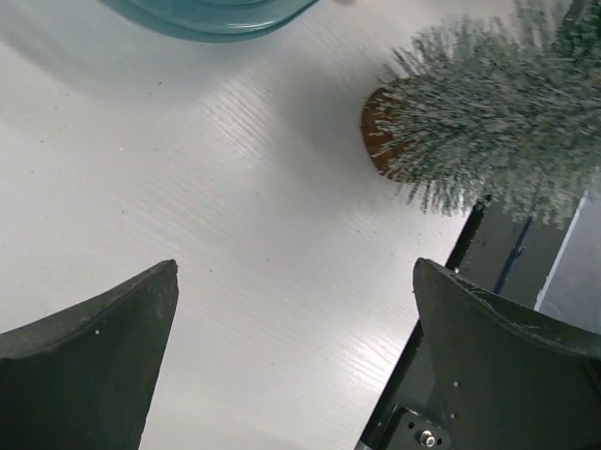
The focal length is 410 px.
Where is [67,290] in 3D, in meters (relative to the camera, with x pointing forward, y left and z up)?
(0.242, 0.140, -0.039)

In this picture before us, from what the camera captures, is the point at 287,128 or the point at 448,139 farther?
the point at 287,128

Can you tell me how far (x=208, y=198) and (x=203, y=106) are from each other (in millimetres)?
63

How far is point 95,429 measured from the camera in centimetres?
8.9

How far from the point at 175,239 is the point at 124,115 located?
8.5cm

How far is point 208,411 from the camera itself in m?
0.28

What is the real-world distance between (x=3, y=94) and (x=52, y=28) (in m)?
0.05

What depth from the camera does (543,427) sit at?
7.2 centimetres

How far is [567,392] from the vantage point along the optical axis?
0.07 m

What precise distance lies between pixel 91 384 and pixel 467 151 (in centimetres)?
22.9

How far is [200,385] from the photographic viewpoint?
0.28m

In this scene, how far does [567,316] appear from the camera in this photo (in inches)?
17.92

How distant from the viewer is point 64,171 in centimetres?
24.0

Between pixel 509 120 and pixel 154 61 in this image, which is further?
pixel 154 61

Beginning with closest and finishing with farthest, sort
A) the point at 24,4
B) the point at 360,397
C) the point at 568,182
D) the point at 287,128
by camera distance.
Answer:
the point at 568,182, the point at 24,4, the point at 287,128, the point at 360,397

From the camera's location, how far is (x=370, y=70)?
335mm

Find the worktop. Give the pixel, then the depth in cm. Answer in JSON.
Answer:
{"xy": [224, 228], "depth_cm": 28.3}

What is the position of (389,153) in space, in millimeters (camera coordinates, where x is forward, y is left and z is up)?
(314, -69, 56)
